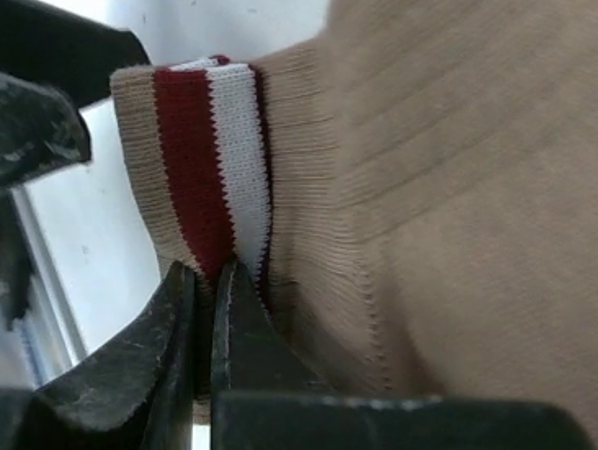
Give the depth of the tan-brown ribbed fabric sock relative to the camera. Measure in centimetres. 9.4
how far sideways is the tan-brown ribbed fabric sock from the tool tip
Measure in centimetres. 4.5 to the right
